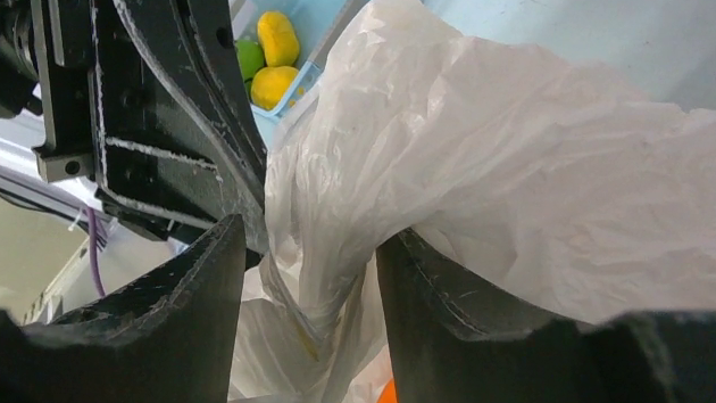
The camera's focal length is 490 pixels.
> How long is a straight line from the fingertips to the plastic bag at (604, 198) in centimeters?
9 cm
